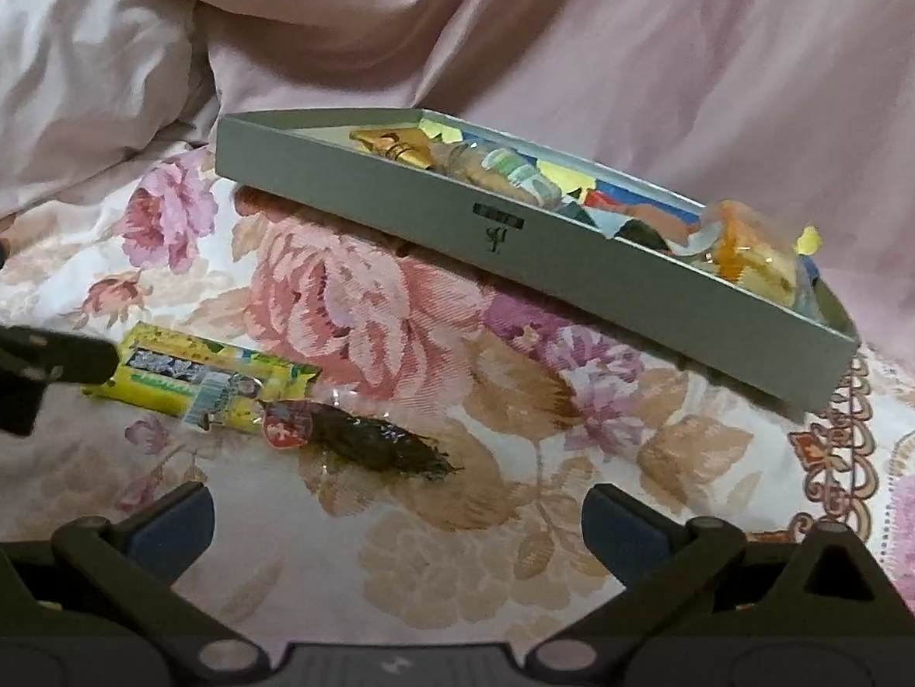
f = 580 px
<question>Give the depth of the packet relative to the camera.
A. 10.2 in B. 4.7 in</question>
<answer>A</answer>
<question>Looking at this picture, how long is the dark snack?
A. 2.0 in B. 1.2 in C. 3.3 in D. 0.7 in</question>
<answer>C</answer>
